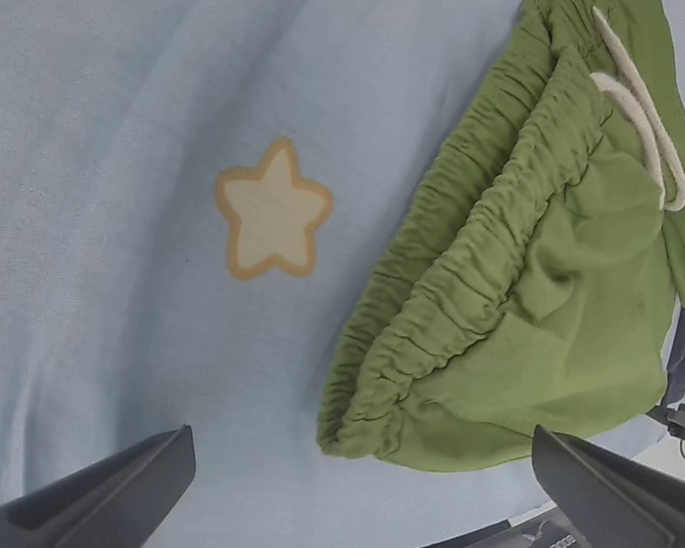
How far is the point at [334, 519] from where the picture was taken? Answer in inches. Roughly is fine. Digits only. 5
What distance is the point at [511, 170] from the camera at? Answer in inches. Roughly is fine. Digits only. 4
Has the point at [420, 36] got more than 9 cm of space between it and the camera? yes
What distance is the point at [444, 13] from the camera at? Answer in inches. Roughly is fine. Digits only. 5
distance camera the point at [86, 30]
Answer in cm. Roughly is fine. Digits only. 6
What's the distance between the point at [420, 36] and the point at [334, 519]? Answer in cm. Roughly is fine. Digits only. 18
